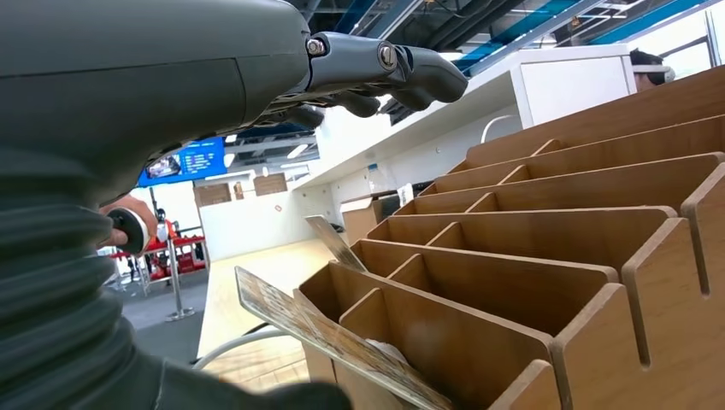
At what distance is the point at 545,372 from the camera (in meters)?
0.072

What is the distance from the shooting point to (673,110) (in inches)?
5.75

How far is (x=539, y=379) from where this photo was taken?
7.1cm

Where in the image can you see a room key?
(329, 328)

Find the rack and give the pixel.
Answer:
(547, 257)

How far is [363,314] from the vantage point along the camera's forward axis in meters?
0.160
